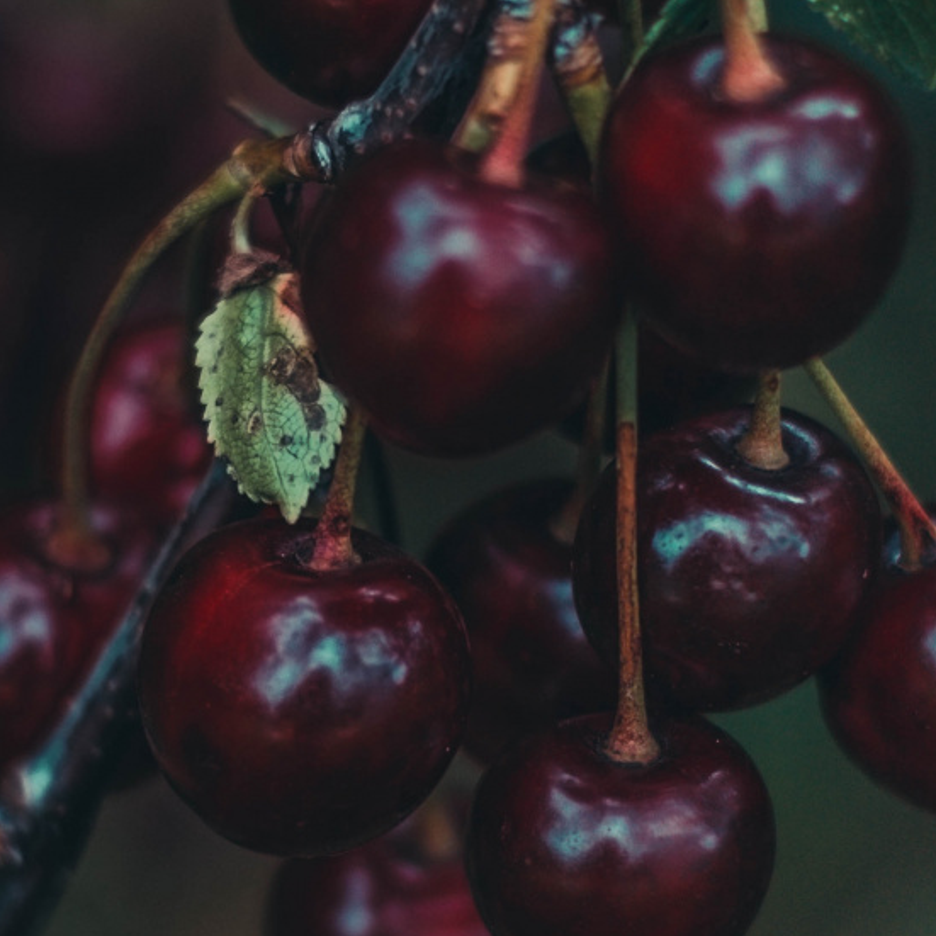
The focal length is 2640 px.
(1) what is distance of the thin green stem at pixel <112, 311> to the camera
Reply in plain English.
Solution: Depth: 7.5 inches.
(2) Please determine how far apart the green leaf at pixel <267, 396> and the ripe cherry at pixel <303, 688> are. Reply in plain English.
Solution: They're about 0.8 inches apart.
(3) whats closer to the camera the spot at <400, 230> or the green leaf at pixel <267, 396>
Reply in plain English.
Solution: The spot at <400, 230>.
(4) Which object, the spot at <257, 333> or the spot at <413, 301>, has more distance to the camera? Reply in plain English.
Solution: The spot at <257, 333>.
